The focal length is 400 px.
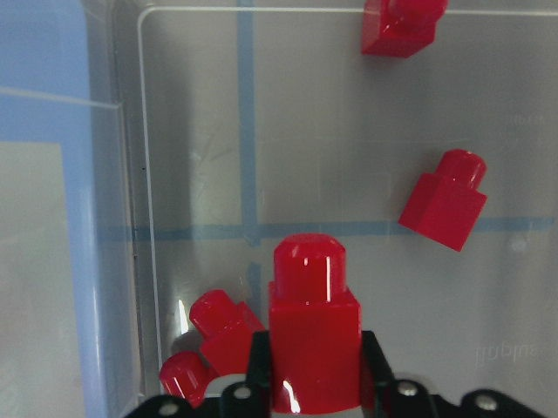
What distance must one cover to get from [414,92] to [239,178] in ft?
0.403

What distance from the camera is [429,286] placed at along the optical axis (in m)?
0.275

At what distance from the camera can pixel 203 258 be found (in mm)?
261

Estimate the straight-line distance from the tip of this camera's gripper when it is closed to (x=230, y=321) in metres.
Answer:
0.087

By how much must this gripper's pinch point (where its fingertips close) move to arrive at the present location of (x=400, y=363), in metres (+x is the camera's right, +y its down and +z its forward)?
(0.071, 0.050, 0.123)

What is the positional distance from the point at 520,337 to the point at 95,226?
29.2cm

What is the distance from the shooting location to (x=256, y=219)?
260mm

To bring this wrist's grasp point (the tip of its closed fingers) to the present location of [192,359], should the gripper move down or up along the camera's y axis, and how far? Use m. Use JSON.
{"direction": "down", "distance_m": 0.034}

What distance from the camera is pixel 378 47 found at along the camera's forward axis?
23.3 centimetres

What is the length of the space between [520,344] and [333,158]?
19.1 cm

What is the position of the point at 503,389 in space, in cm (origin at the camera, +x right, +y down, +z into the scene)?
(16.1, 13.0, 29.2)

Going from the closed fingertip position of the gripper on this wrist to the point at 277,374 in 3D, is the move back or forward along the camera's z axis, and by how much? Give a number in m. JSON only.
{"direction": "back", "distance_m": 0.025}

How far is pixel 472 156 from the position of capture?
9.36 inches

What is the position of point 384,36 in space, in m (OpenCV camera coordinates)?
(0.055, -0.094, 0.217)

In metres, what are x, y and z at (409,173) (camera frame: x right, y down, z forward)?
(0.083, -0.024, 0.263)

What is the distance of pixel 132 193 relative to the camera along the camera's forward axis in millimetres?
252

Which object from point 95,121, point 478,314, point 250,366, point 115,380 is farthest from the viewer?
point 478,314

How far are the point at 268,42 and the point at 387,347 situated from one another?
0.216 metres

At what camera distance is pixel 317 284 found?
0.462ft

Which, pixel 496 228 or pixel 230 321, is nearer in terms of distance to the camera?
pixel 230 321

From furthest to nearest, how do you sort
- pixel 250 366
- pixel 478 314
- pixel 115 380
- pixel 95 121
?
pixel 478 314 > pixel 115 380 > pixel 95 121 > pixel 250 366

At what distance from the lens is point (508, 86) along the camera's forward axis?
258 millimetres

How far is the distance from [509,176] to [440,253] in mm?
68

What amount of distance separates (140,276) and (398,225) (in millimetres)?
171

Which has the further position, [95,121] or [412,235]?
[412,235]

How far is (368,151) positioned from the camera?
10.18 inches
